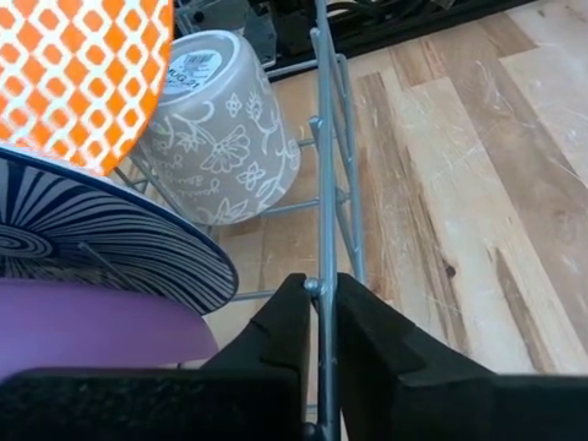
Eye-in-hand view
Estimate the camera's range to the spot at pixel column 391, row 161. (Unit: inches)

12.6 inches, roughly.

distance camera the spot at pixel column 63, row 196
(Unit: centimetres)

Estimated at 8.8 centimetres.

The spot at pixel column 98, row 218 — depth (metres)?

Depth: 0.096 metres.

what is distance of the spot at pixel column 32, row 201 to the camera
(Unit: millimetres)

The spot at pixel column 32, row 201 sits about 88 millimetres away.

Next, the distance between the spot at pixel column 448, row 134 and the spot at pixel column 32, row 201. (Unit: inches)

Somewhere around 11.9 inches.

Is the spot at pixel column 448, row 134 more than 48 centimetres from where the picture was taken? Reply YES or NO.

NO.

